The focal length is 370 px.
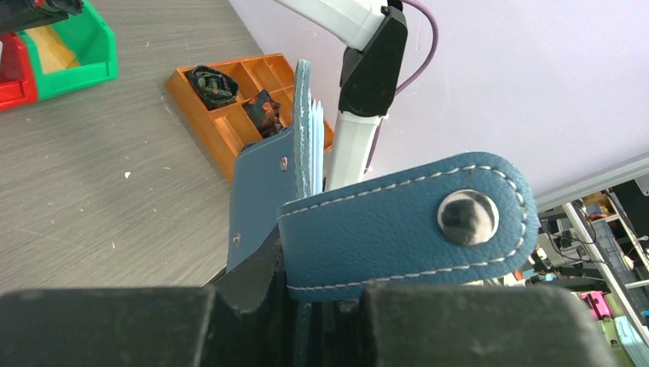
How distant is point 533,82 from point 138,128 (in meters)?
0.73

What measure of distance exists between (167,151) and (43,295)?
59.2 centimetres

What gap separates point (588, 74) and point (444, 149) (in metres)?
0.29

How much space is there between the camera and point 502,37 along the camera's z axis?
735mm

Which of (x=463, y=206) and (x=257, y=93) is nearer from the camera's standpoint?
(x=463, y=206)

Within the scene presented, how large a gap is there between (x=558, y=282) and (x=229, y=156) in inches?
49.49

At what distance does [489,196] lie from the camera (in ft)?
0.22

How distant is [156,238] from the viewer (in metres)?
0.50

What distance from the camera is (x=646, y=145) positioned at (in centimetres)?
71.1

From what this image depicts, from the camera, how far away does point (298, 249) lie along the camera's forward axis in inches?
3.11

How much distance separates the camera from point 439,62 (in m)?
0.79

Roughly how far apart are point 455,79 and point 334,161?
0.42 meters

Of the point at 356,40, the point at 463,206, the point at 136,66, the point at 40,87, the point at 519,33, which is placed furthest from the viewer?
the point at 519,33

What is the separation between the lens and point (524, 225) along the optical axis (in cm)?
6.6

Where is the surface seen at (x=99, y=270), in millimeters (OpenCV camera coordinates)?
(-270, 104, 428)

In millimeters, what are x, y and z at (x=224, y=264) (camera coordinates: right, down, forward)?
(-155, 125, 566)

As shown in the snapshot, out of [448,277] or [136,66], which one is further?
[136,66]

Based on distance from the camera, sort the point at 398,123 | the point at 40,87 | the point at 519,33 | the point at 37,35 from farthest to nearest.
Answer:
1. the point at 398,123
2. the point at 519,33
3. the point at 37,35
4. the point at 40,87

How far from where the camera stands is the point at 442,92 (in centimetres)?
81.4

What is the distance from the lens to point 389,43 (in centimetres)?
38.8

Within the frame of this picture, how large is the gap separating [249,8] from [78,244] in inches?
28.08

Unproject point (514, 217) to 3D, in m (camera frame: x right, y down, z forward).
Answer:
(0.034, 0.006, 0.067)

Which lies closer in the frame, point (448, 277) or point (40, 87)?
point (448, 277)
